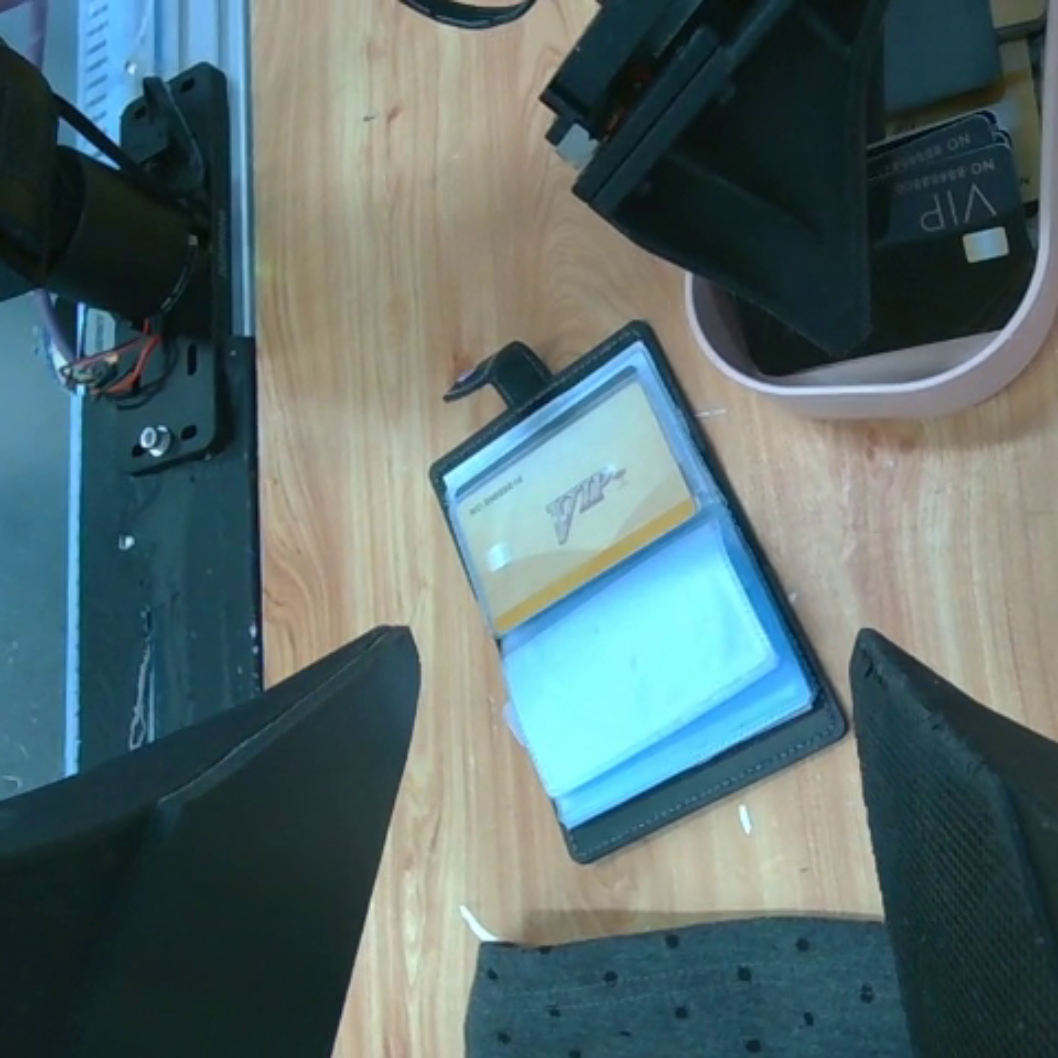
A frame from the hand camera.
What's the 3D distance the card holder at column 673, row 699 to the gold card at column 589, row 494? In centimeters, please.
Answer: 7.8 cm
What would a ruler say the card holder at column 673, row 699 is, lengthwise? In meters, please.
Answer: 0.172 m
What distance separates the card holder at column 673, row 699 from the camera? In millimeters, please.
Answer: 289 mm
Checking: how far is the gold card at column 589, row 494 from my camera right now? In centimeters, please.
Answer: 32.4 cm
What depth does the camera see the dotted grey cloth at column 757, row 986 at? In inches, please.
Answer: 11.1 in
